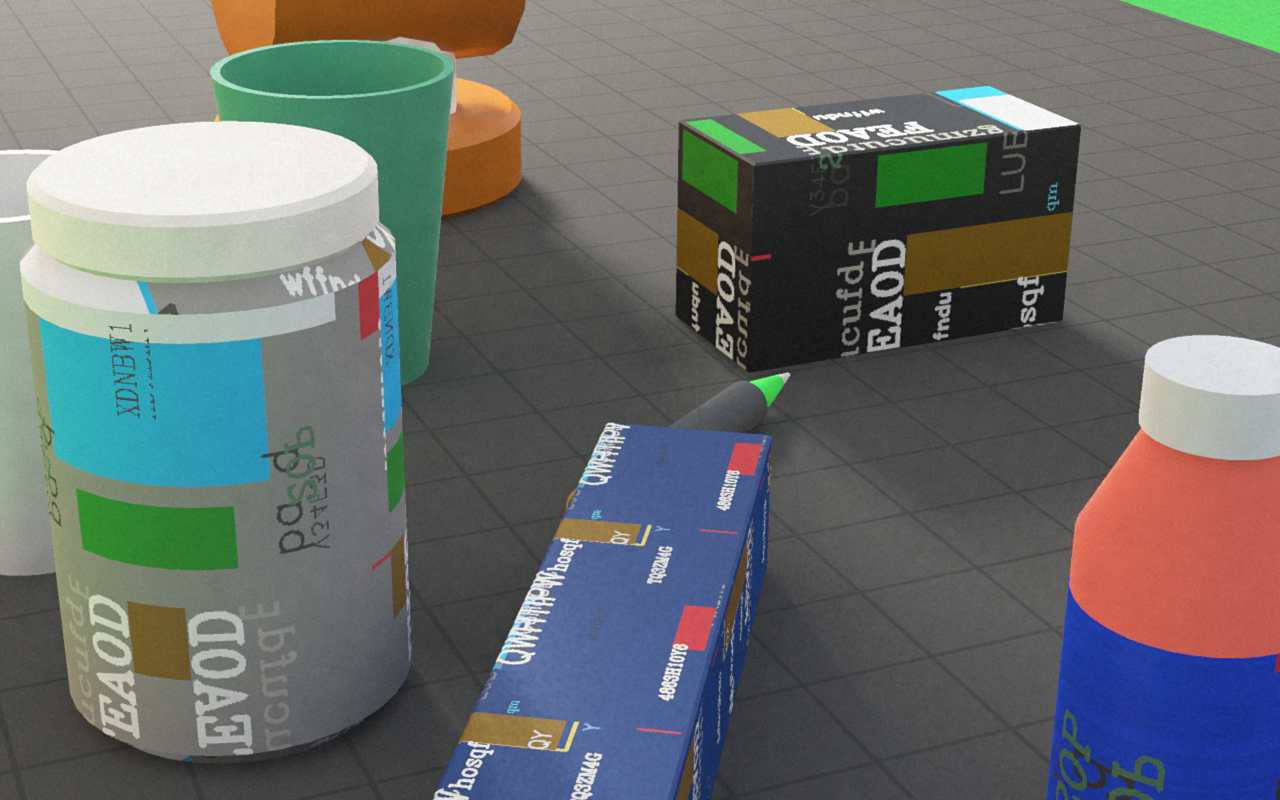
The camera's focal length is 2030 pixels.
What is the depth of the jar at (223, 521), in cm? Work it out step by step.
Actual size ≈ 15.0 cm
Edges: (199, 122), (239, 762)
Apparent size = sqrt((239 - 199)^2 + (762 - 122)^2) = 641 px
Depth = focal length * actual size / apparent size = 2030 * 15.0 / 641 = 47.5 cm
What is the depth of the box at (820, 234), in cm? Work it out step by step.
Actual size ≈ 14.2 cm
Edges: (677, 250), (1073, 206)
Apparent size = sqrt((1073 - 677)^2 + (250 - 206)^2) = 398 px
Depth = focal length * actual size / apparent size = 2030 * 14.2 / 398 = 72.4 cm
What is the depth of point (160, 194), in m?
0.433
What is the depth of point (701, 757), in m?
0.436
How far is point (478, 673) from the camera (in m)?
0.512
